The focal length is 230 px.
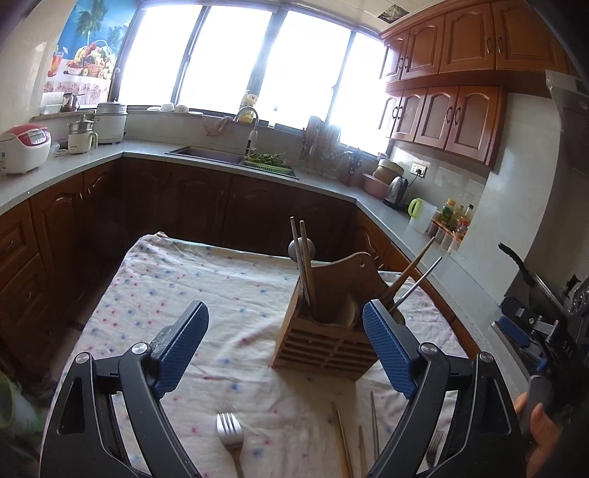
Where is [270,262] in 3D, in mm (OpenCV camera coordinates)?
(-29, 49, 530)

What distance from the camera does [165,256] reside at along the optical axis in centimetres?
44.6

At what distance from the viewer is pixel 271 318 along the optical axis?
38.6cm

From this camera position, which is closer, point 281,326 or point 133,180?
point 281,326

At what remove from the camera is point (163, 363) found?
65 mm

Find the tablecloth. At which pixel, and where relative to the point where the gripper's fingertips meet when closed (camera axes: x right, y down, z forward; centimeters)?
[165,287], offset (-21.6, 5.0, 24.3)

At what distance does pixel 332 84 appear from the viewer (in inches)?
62.31

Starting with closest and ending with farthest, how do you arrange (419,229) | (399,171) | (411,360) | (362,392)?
(411,360)
(362,392)
(419,229)
(399,171)

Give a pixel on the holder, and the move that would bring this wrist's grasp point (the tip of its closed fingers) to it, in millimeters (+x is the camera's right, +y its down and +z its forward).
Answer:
(327, 331), offset (53, 72, 123)

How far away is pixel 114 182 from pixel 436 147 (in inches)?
72.21

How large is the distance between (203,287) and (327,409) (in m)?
0.303

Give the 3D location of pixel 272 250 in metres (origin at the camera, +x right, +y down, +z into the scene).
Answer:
(-0.067, 0.057, 1.418)

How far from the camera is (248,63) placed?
145.7 cm

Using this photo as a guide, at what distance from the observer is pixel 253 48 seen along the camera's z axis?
138.9cm

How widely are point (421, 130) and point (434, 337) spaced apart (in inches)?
47.95

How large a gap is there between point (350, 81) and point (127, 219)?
206.5 cm

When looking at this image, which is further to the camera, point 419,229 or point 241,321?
point 419,229

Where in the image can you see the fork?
[230, 435]

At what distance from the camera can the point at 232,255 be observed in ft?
1.692

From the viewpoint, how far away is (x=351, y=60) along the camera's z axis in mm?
1476
